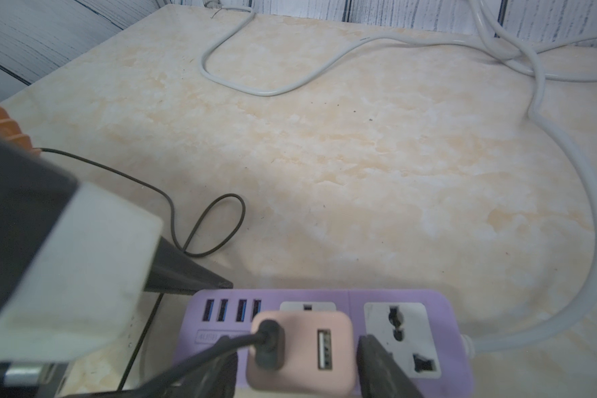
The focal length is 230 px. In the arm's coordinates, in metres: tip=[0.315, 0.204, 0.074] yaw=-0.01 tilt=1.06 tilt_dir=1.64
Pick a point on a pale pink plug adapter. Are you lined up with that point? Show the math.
Pale pink plug adapter: pixel (318, 369)
Spot straight below the gripper: (297, 335)
Gap right in the picture ≈ 0.009 m
Gap up in the picture ≈ -0.011 m
Picture right, in the arm's axes = (cos(yaw), sin(yaw)) = (cos(-0.01), sin(-0.01)) = (1.000, -0.010)
Picture up, in the arm's axes = (-sin(yaw), cos(yaw)) = (0.010, 1.000)
Move = gap right × picture right + gap up × picture up = 0.009 × (1.000, -0.010) + (-0.011) × (0.010, 1.000) = (0.009, -0.011) m
Target = tip + move = (0.315, 0.204) + (0.009, -0.011) = (0.324, 0.193) m
Length of the move = √(0.009² + (-0.011)²) = 0.014 m
Lined up (within 0.02 m)? 0.014 < 0.02, so yes
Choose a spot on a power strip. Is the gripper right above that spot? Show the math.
Power strip: pixel (408, 318)
Spot straight below the gripper: (297, 335)
Gap right in the picture ≈ 0.053 m
Gap up in the picture ≈ 0.009 m
Picture right, in the arm's axes = (cos(yaw), sin(yaw)) = (cos(-0.01), sin(-0.01)) = (1.000, -0.010)
Picture up, in the arm's axes = (-sin(yaw), cos(yaw)) = (0.010, 1.000)
Move = gap right × picture right + gap up × picture up = 0.053 × (1.000, -0.010) + 0.009 × (0.010, 1.000) = (0.053, 0.008) m
Target = tip + move = (0.315, 0.204) + (0.053, 0.008) = (0.368, 0.212) m
Length of the move = √(0.053² + 0.008²) = 0.054 m
Lined up (within 0.02 m)? 0.054 ≥ 0.02, so no
